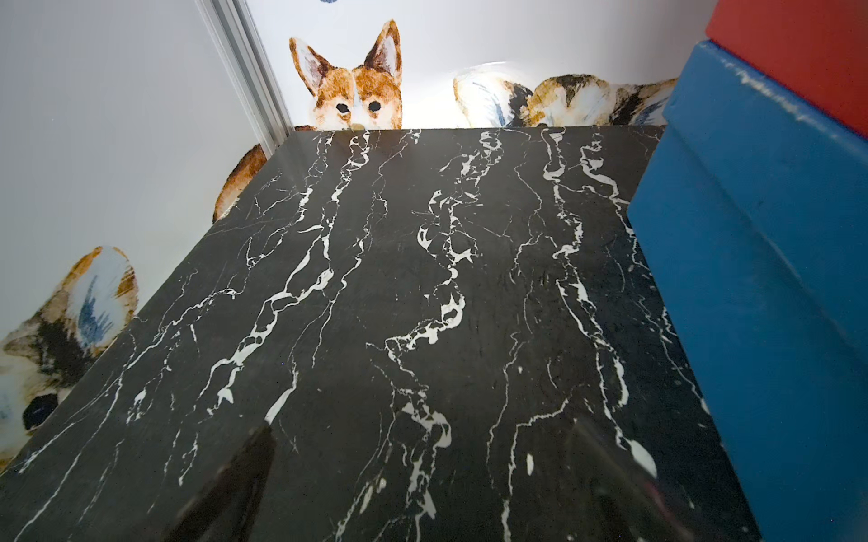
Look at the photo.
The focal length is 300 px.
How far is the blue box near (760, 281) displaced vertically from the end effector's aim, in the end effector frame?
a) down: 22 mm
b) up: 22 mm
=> b)
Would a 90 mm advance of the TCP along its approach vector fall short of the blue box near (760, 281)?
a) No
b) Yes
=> a)
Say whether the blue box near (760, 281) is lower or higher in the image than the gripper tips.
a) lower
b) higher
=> b)
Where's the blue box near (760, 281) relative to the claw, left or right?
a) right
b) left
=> a)
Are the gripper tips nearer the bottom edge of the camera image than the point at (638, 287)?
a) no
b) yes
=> b)
